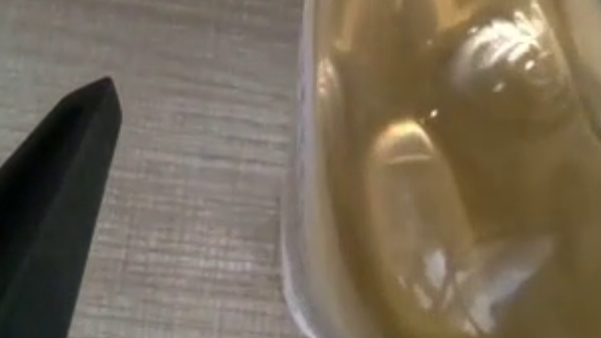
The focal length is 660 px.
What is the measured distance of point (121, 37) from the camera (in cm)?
19.6

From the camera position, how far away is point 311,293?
18.3 centimetres

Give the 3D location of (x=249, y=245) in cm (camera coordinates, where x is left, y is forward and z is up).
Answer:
(1.4, 18.6, -2.1)

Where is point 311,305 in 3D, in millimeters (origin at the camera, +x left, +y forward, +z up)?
(-3, 183, -37)

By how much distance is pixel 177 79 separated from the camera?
19.5 centimetres

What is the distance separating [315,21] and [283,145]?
0.041 m

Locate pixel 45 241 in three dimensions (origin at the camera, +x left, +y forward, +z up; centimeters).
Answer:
(3.4, 8.9, -1.0)

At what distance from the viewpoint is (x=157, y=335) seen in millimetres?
178

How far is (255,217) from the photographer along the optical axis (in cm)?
18.7

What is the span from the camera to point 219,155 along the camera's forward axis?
0.626ft

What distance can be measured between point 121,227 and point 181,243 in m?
0.017

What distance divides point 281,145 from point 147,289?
0.055 m

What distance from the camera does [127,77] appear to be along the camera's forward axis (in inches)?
7.63

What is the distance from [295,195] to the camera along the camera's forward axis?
0.190 meters

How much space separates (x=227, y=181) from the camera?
0.620ft

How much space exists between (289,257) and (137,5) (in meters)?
0.089
